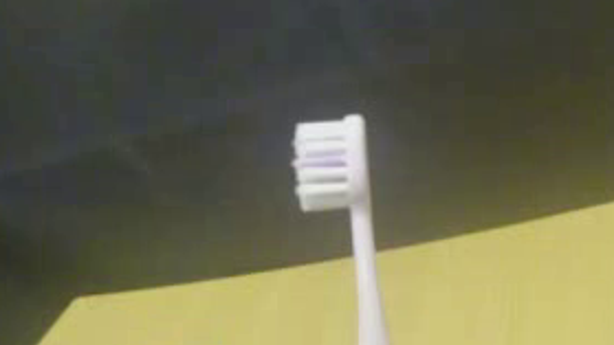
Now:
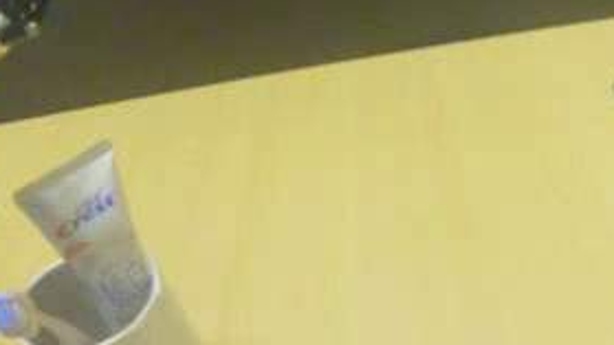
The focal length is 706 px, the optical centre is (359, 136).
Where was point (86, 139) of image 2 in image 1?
[457, 273]
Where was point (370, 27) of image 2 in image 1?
out of view
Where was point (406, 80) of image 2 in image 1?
out of view
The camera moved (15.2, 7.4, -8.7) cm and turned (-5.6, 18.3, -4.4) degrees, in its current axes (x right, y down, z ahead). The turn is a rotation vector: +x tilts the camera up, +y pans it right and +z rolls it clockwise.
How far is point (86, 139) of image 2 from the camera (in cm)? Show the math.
In image 1: (457, 273)
Lens distortion: too large to triangulate
Estimated depth ≈ 63.4 cm
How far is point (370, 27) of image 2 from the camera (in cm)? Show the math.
In image 1: out of view, so can't triangulate
Estimated depth ≈ 65.8 cm
